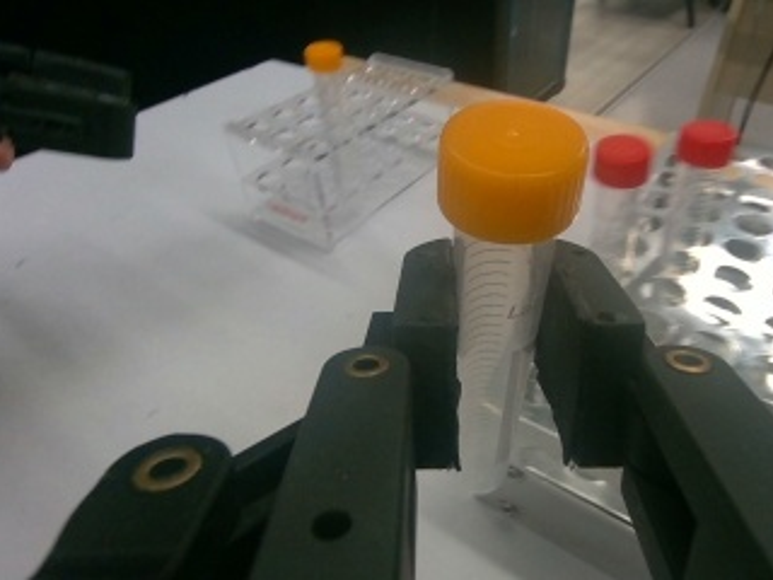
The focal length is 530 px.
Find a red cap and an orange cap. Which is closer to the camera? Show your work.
Red cap: pixel (619, 153), depth ~ 18.4 cm
Orange cap: pixel (513, 148), depth ~ 6.4 cm
Depths: 6.4 < 18.4
Closer: orange cap
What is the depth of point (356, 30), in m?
1.22
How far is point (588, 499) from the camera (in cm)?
18.4
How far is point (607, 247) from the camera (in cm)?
21.0
